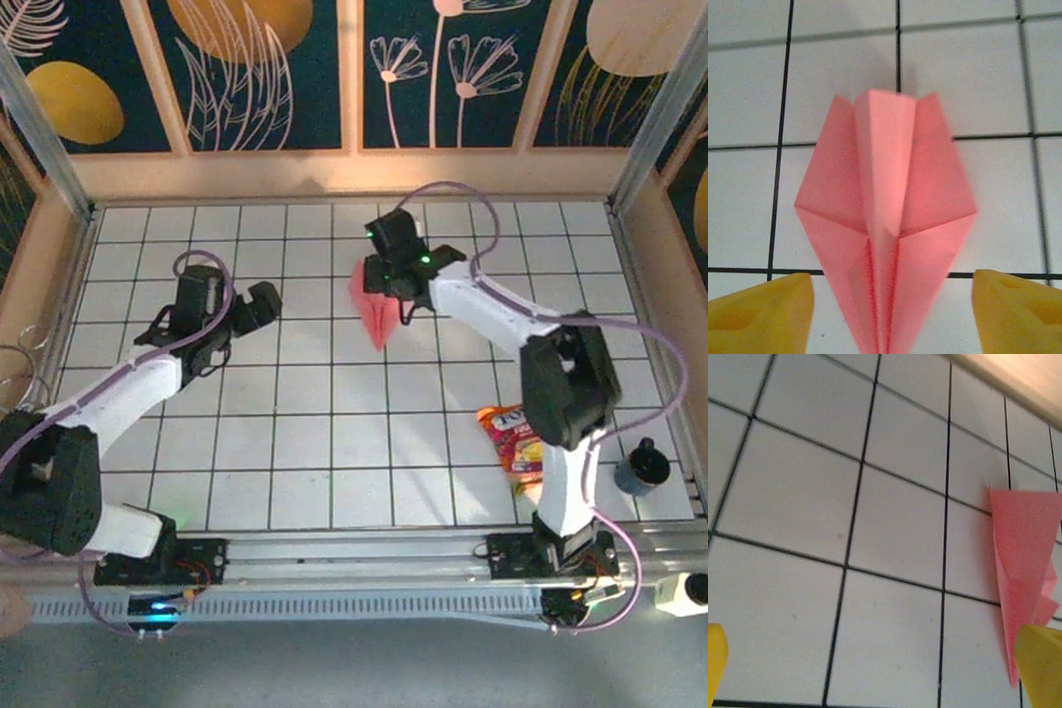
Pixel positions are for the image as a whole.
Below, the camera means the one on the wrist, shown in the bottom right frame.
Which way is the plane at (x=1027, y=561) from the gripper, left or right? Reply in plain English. The side of the gripper that the plane at (x=1027, y=561) is on is the right.
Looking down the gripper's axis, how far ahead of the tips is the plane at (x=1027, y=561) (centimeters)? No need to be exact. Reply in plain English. Ignoring sideways offset, the plane at (x=1027, y=561) is ahead of the fingertips along the approach axis by 19 cm.
